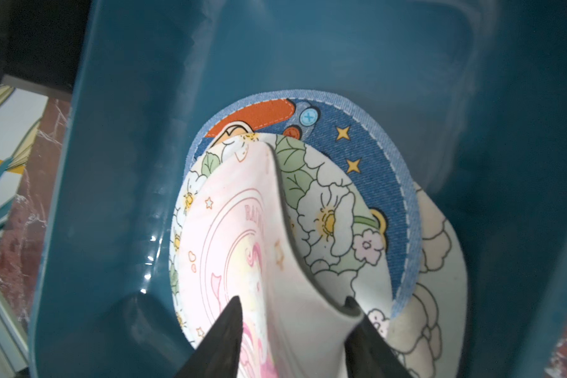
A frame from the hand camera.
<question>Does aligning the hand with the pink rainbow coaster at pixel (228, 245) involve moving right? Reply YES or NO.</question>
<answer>NO</answer>
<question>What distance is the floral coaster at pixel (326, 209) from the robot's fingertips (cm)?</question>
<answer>5.4</answer>
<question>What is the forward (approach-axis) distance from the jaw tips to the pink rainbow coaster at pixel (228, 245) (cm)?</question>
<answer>5.3</answer>
